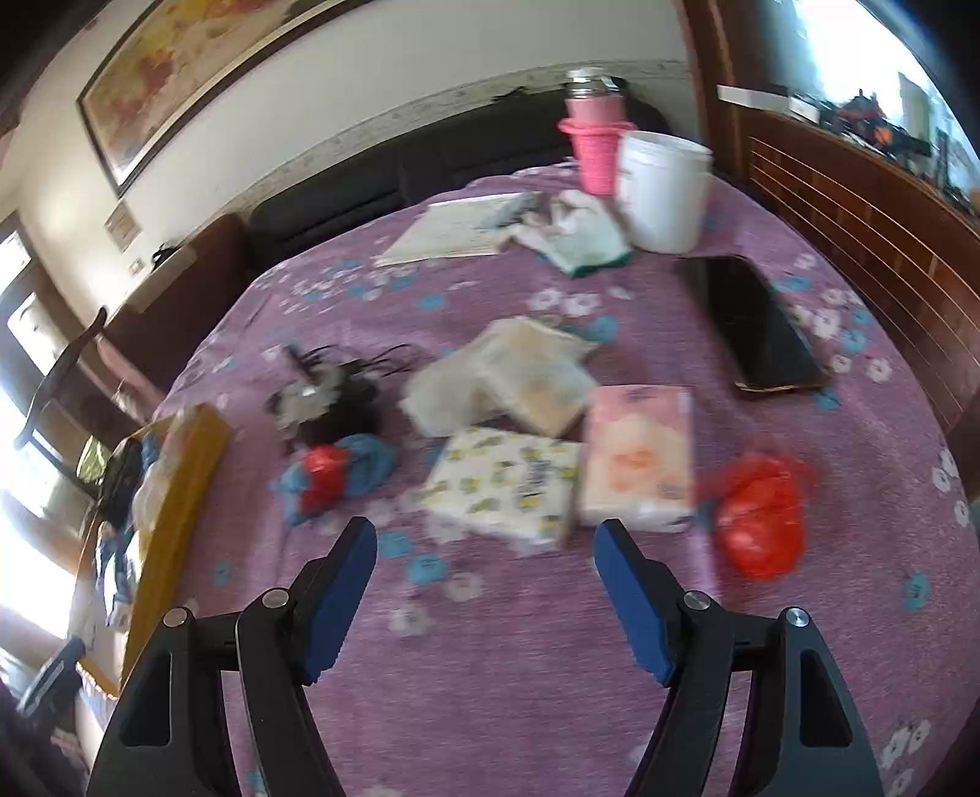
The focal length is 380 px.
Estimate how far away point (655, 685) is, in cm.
12.1
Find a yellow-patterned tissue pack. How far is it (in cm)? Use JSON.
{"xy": [505, 484], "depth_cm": 18.1}
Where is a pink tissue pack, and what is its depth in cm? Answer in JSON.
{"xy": [637, 456], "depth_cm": 16.7}
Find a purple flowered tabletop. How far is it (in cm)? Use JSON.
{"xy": [552, 691], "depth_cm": 13.3}
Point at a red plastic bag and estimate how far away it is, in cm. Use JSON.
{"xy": [759, 515], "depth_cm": 12.7}
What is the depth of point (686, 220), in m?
0.265
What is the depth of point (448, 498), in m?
0.185
